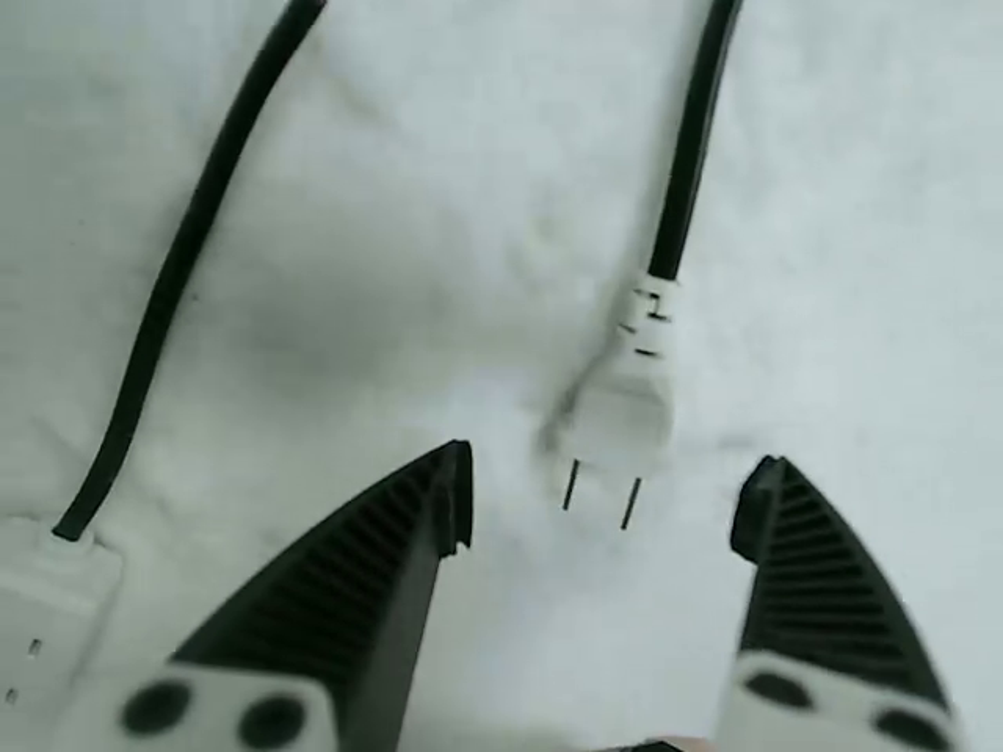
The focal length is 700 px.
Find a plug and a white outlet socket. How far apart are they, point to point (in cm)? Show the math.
Plug: at (618, 430), depth ≈ 14.1 cm
White outlet socket: at (57, 583), depth ≈ 17.0 cm
Gap in the image plane ≈ 13.6 cm
Depth gap = 17.0 − 14.1 = 2.9 cm
Distance = √(gap in the image plane² + depth gap²) = √(13.6² + 2.9²) = 13.9 cm
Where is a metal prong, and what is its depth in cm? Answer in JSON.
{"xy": [635, 489], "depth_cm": 14.9}
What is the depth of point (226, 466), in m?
0.149
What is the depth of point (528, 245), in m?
0.121
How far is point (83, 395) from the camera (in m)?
0.141
